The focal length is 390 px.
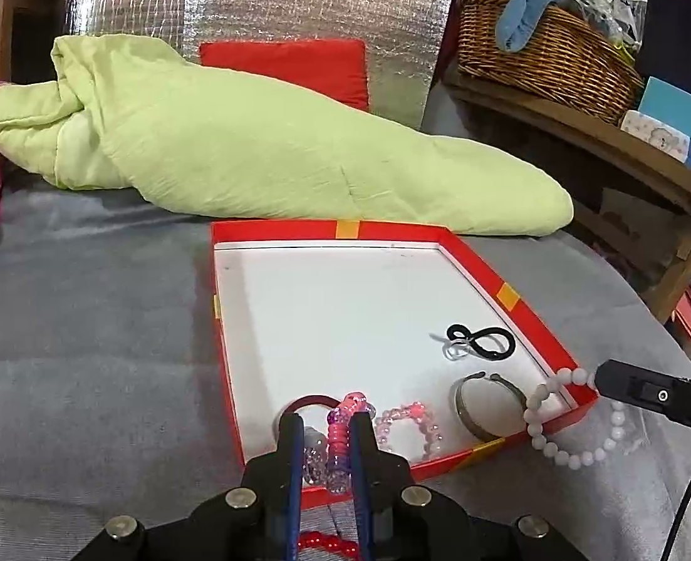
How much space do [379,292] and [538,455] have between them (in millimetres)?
194

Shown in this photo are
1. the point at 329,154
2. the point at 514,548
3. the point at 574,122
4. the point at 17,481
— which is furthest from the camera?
the point at 574,122

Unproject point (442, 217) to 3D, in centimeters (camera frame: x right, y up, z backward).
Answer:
(12.7, 8.4, -48.9)

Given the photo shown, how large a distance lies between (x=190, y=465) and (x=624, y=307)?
59.1 cm

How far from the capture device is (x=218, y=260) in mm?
343

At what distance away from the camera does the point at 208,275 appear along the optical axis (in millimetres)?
335

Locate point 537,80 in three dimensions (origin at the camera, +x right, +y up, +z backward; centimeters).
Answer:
(41.0, 43.7, -66.9)

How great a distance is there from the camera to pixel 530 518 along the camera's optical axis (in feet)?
0.21

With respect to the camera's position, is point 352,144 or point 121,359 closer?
point 121,359

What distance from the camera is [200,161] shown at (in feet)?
1.22

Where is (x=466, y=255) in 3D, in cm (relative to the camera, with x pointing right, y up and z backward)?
(13.3, 2.9, -41.0)

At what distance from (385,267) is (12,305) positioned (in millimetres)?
364

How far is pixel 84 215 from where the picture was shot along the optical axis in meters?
0.39

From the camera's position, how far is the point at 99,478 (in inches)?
6.24

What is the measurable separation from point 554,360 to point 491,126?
3.418ft

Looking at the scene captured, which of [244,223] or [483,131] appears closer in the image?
[244,223]

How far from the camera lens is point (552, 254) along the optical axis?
55.1 cm

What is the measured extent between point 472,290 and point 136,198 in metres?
0.40

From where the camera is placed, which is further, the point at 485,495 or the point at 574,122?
the point at 574,122

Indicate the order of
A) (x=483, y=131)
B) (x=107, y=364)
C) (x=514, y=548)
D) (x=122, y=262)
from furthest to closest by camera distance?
(x=483, y=131), (x=122, y=262), (x=107, y=364), (x=514, y=548)

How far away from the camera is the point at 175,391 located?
0.735 feet

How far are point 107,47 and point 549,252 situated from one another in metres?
0.70

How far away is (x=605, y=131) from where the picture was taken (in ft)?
1.83
